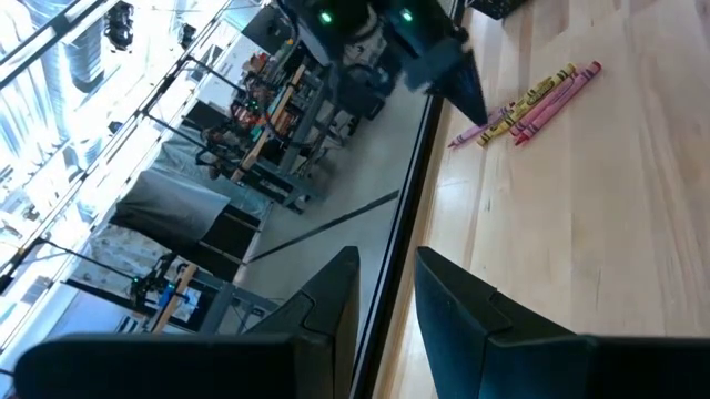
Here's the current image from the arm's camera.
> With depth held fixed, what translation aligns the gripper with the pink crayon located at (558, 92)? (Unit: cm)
17.5 right / 3.9 up
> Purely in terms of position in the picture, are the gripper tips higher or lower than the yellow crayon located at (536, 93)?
lower
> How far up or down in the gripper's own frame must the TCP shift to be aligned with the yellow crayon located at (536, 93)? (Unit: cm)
3.6 up
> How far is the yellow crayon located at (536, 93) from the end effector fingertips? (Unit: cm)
31.9
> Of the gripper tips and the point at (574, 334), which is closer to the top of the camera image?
the gripper tips
